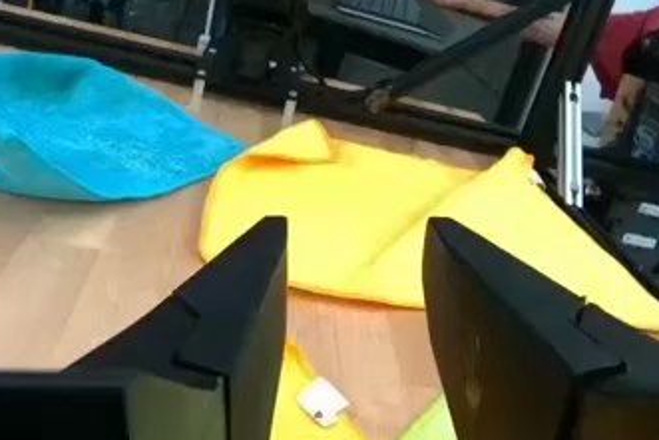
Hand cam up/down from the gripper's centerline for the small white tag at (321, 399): down
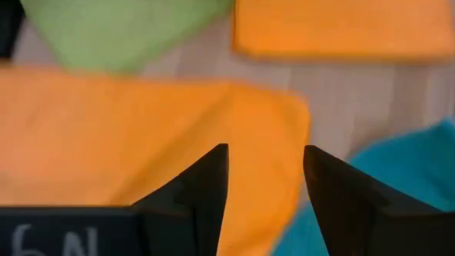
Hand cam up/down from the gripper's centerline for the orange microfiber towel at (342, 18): up
